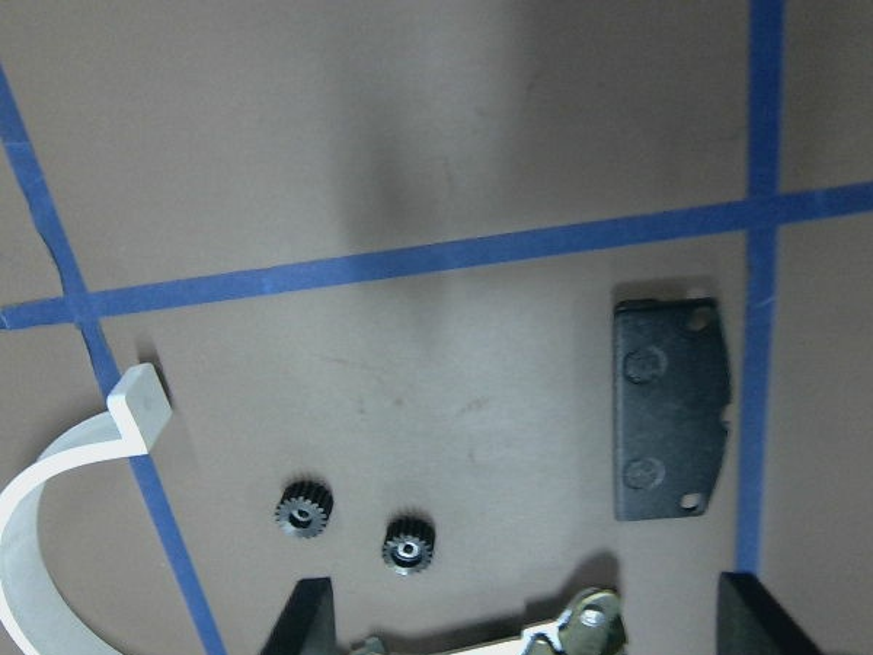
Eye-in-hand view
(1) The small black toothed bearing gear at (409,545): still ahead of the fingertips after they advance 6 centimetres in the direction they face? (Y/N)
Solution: Y
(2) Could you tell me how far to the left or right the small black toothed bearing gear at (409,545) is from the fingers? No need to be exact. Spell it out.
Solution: four centimetres left
